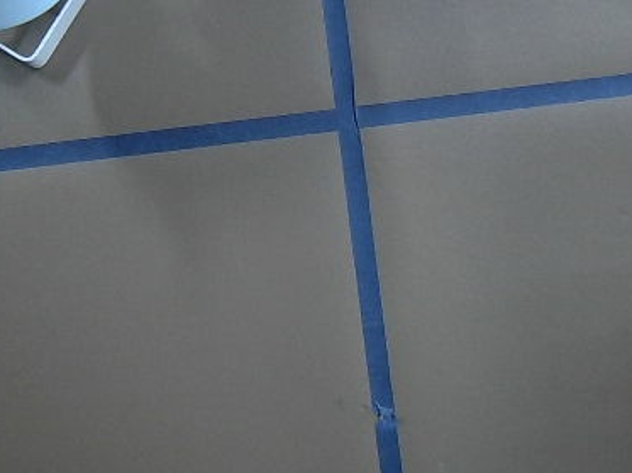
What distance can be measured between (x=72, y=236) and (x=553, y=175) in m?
0.217

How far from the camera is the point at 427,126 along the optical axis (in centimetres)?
35.6

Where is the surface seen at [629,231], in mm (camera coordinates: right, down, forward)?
(142, -2, 361)

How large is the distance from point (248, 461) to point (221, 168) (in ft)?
0.432

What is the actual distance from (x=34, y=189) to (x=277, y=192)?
10.7cm

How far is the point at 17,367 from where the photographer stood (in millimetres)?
346

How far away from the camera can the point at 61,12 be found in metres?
0.341

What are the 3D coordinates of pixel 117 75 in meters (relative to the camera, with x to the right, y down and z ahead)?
(-0.088, -0.071, 0.349)

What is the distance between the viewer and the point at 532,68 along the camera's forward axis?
14.13 inches

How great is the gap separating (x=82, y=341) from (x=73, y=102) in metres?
0.106

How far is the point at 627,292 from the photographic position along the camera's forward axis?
1.182ft

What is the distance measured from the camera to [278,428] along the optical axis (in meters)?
0.352

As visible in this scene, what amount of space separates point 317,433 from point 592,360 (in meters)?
0.129

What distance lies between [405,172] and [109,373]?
0.525 feet

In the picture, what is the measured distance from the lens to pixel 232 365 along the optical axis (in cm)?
35.1

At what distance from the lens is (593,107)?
0.360m

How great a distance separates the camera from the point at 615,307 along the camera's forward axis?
1.181 feet

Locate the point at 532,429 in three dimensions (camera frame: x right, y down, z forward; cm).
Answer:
(9.8, 8.8, 35.8)
